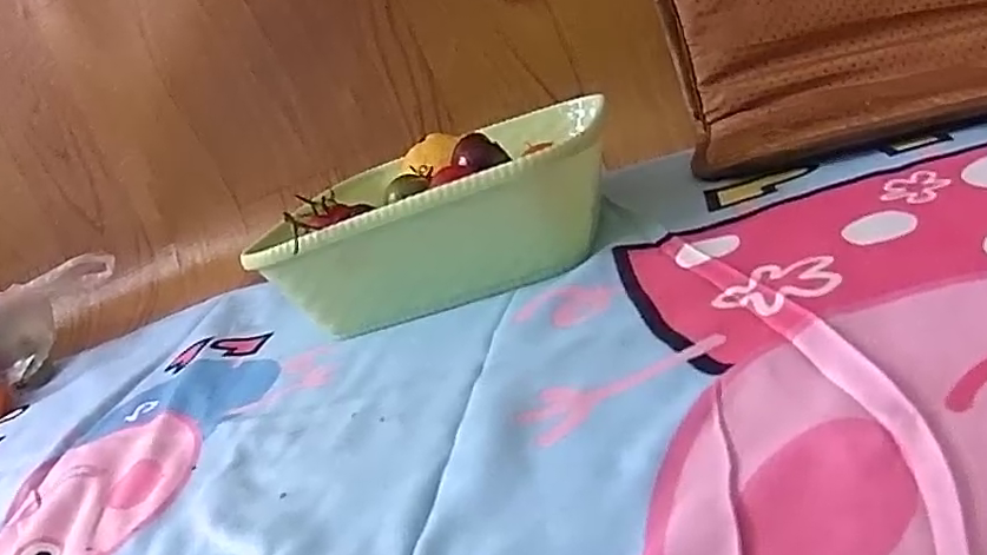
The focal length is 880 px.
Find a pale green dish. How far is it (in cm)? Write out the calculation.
Location: (519, 223)
Edges: (272, 283), (601, 174)
Size in the image = sqrt((601 - 272)**2 + (283 - 174)**2) = 347 px
Actual size ~ 15.1 cm
Distance from the camera = focal length * actual size / size in the image = 880 * 15.1 / 347 = 38.3 cm
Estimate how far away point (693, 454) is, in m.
0.21
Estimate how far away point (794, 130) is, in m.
0.40
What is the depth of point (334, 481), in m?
0.28
